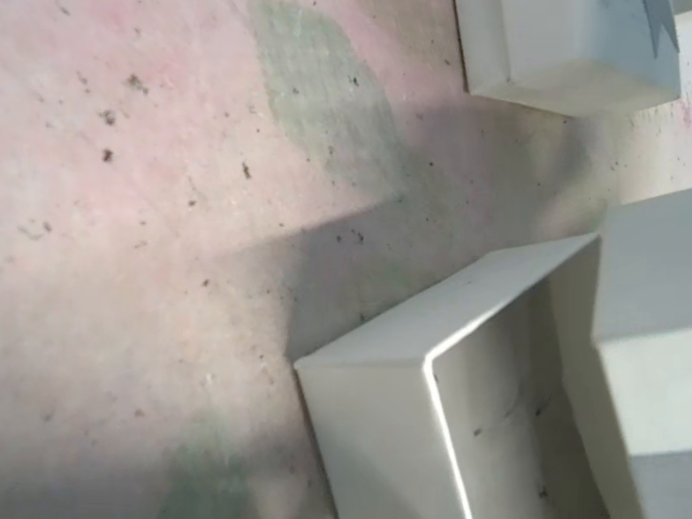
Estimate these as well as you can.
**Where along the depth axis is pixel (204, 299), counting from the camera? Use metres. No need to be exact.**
0.10 m.

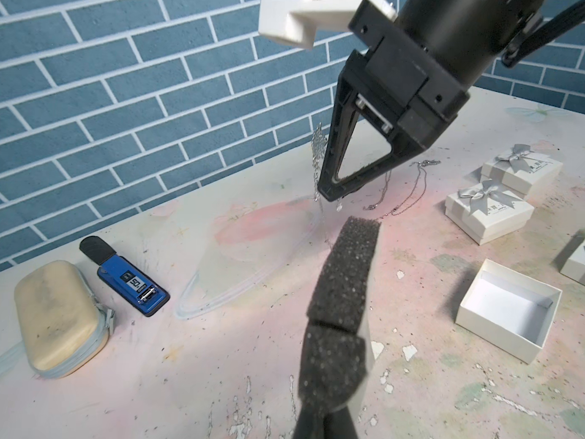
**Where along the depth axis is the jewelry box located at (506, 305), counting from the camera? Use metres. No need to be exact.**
0.27 m.

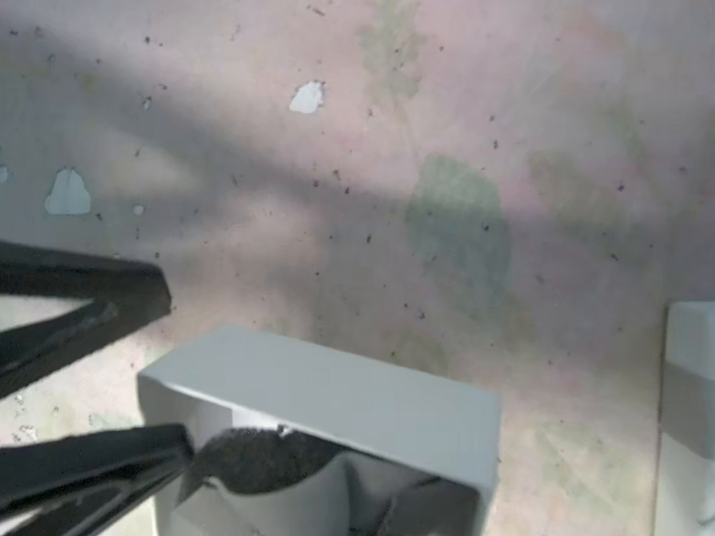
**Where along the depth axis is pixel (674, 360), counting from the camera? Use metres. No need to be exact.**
0.14 m.

